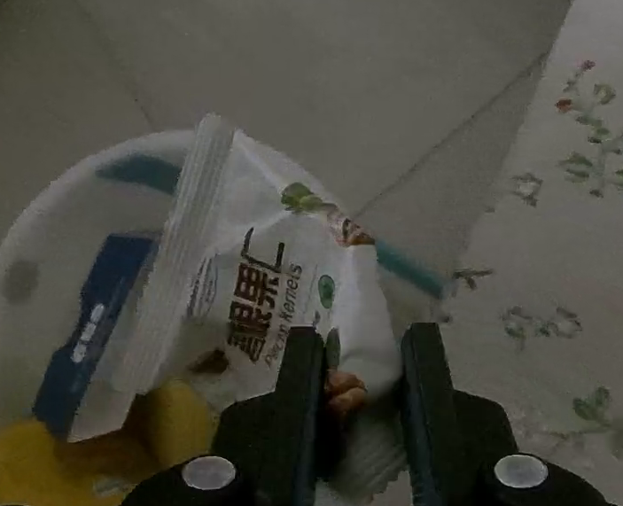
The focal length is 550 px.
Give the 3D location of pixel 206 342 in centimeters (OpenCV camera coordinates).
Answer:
(-2.9, 2.5, 16.4)

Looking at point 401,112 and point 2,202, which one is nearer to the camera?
point 401,112

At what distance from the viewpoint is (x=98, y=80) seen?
75.1 cm

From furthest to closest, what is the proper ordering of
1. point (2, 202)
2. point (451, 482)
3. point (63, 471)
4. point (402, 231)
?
1. point (2, 202)
2. point (402, 231)
3. point (63, 471)
4. point (451, 482)

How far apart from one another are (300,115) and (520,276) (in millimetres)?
473

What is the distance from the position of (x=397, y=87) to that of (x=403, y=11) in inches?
4.24

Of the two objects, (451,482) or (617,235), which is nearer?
(451,482)

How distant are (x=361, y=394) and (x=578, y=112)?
141mm

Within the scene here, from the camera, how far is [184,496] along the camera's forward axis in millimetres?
75

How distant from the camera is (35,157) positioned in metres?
0.738

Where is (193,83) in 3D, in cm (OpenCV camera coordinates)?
(-14.5, -20.2, 68.8)

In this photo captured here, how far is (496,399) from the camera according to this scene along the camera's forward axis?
167 millimetres

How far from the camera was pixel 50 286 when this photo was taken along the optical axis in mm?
271

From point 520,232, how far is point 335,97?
46.0cm

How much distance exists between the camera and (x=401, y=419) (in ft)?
0.340

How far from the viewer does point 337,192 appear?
0.574 meters

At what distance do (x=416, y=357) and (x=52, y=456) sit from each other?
0.169 m

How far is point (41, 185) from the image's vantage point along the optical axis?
2.337 ft

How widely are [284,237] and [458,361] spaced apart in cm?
7.5

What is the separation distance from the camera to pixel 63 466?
0.206 meters

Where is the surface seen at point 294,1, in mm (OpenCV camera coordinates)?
(-24, -308, 684)

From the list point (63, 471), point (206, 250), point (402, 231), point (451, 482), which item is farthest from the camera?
point (402, 231)

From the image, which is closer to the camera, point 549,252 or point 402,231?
point 549,252
